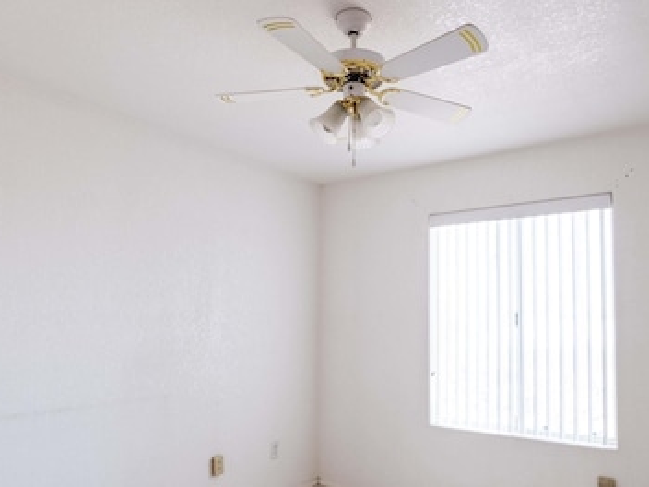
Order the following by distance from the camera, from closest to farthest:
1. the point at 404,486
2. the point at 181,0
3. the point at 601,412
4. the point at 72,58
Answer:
the point at 181,0 → the point at 72,58 → the point at 601,412 → the point at 404,486

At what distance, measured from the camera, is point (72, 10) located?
2.07 meters

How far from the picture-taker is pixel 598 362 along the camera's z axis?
2.94 m

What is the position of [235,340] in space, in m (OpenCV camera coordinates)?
(-0.61, 0.68, 3.58)

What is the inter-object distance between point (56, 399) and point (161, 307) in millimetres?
753

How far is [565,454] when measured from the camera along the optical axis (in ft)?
9.73

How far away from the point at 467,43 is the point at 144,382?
2.48 meters

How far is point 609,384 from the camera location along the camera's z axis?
289cm

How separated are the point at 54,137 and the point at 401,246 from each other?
231cm

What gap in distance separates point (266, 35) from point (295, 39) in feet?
1.80

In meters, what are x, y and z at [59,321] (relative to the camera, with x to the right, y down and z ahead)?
(-1.33, 0.41, 2.68)

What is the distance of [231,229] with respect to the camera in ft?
11.9

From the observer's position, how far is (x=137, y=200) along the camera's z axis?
3096 mm

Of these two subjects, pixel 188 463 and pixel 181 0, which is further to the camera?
pixel 188 463

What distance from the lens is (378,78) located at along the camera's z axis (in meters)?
1.95

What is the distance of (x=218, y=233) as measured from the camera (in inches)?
139

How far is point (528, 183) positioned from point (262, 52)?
1.94m

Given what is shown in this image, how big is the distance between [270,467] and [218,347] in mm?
1030

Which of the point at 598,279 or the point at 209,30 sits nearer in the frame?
the point at 209,30

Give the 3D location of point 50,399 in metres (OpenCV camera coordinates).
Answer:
(-1.35, 0.79, 2.60)

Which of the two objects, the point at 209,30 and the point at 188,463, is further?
the point at 188,463

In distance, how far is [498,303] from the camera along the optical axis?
3393mm

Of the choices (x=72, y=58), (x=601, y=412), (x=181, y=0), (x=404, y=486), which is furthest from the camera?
(x=404, y=486)
